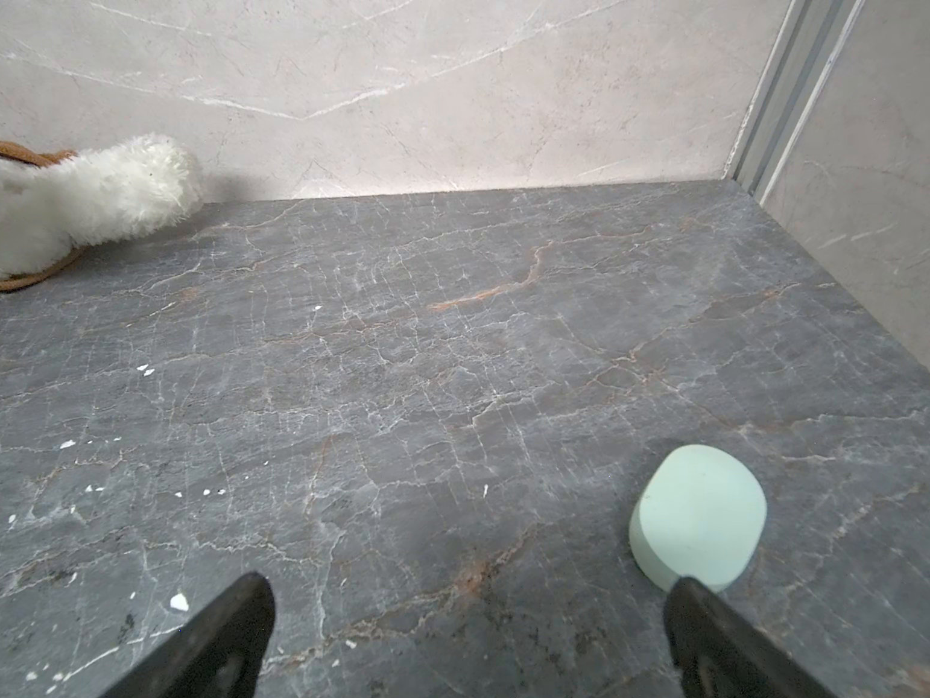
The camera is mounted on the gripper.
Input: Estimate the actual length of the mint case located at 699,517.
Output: Estimated 2.4 inches.
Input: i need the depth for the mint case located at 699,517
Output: Roughly 6.3 inches.
